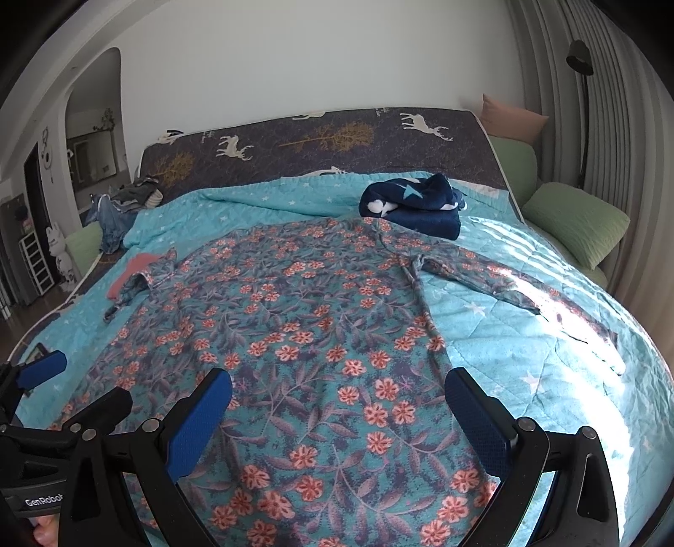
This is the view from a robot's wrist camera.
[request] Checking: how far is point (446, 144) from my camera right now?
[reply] 94.1 centimeters, roughly.
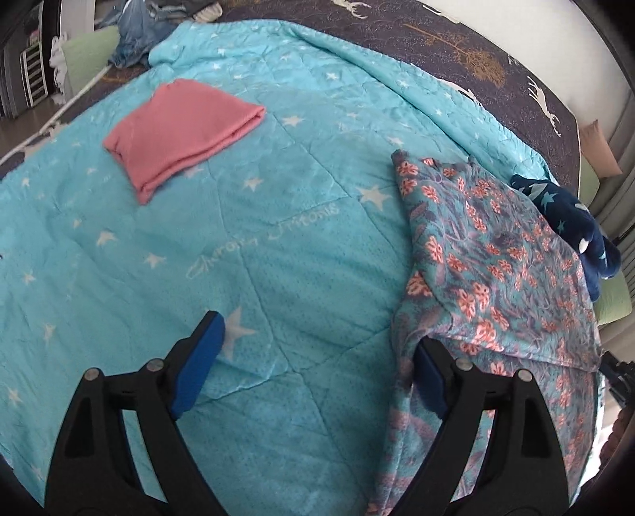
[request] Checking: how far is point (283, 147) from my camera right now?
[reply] 22.6 centimeters, roughly.
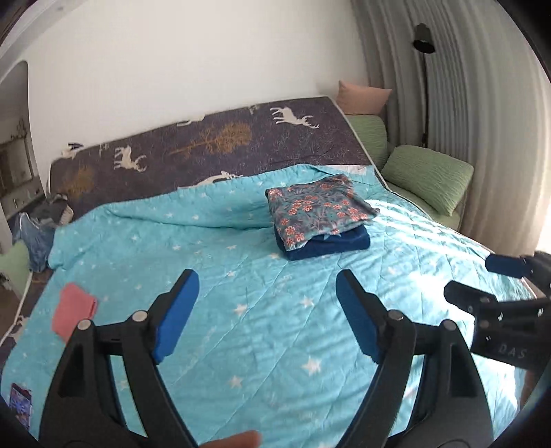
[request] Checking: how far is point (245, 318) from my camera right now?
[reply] 32.2 centimeters, roughly.
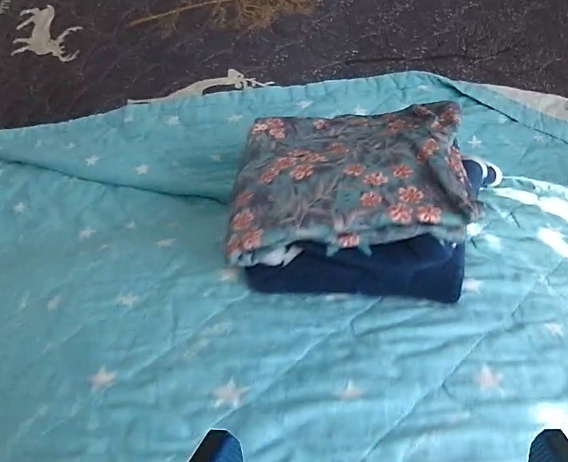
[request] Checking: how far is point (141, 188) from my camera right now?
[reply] 81.6 centimeters, roughly.
